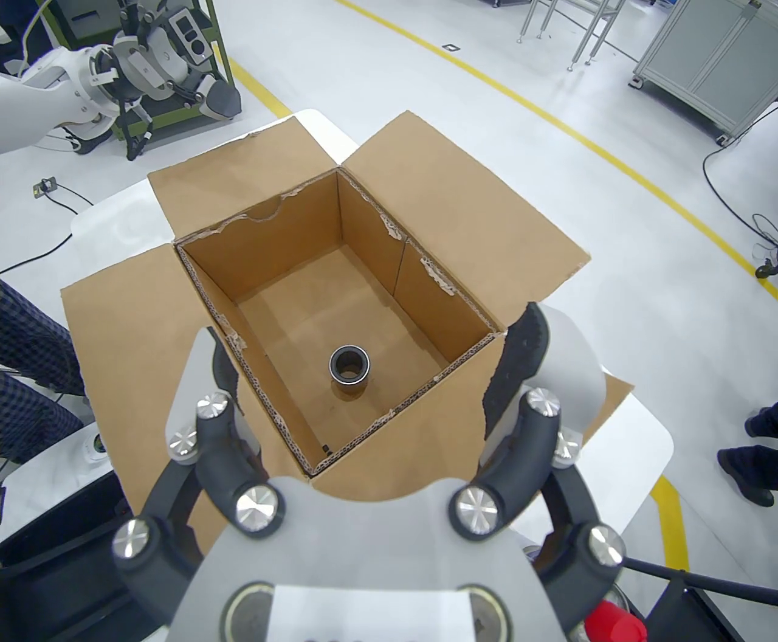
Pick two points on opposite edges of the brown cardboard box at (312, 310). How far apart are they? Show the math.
Physical span: about 47.4 cm
Endpoints: (68, 322), (541, 299)
Span in pixels = sqrt((541 - 68)^2 + (322 - 299)^2) = 474 px
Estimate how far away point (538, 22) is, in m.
2.668
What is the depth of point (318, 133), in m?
0.639
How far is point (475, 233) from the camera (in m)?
0.326
